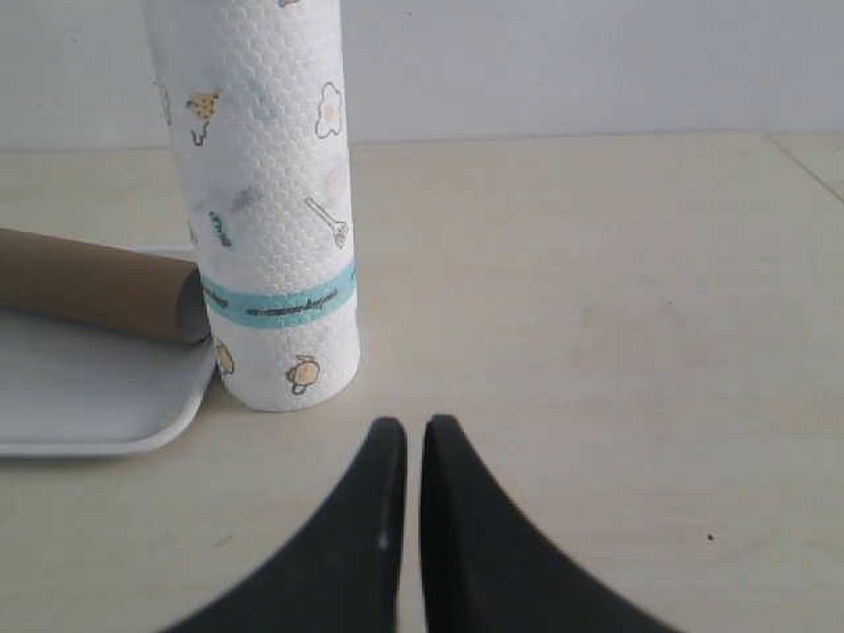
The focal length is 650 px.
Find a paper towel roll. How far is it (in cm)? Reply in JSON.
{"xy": [247, 69], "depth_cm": 26.3}
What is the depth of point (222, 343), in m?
0.357
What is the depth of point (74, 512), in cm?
31.8
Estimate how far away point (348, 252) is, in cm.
34.4
